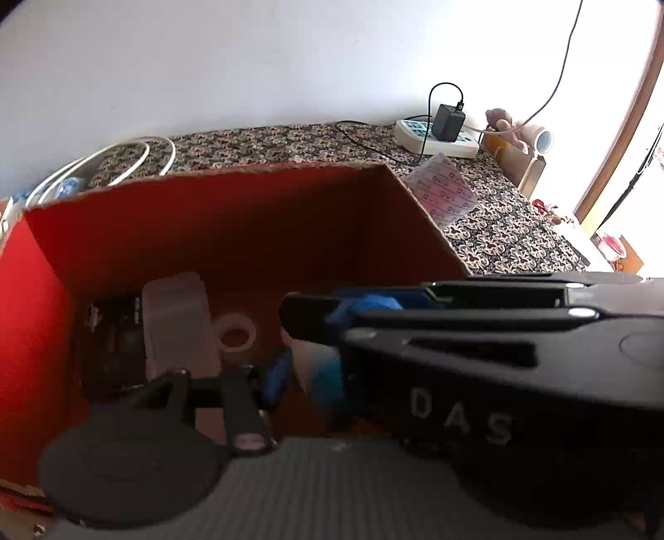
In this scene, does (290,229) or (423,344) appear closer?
(423,344)

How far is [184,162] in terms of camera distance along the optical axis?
1.314 feet

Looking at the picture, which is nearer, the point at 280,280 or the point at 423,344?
the point at 423,344

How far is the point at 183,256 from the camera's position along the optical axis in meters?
0.21

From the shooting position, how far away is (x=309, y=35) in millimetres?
417

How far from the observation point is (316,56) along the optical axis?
45.0 centimetres

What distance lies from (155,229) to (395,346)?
0.20 meters

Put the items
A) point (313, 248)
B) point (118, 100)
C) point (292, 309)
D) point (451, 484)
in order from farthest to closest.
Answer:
1. point (118, 100)
2. point (313, 248)
3. point (292, 309)
4. point (451, 484)

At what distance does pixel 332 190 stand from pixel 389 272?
0.239ft

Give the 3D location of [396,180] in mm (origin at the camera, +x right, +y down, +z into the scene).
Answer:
(37, -65, 203)

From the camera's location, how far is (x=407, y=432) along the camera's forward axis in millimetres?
63

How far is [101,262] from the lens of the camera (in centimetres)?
18.7

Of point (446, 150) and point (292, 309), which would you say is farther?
point (446, 150)

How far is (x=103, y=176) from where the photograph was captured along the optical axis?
35.8cm

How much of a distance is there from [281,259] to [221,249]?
5.1 cm

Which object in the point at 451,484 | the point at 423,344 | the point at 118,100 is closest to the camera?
the point at 451,484

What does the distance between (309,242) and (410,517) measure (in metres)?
0.22

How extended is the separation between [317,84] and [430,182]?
335 millimetres

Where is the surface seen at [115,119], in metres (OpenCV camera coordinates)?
(-0.408, -0.282, 0.387)

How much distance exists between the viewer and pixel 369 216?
243mm

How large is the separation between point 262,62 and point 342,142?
208mm

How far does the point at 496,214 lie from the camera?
17.10 inches

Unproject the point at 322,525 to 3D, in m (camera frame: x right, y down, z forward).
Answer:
(-0.003, 0.040, 0.038)
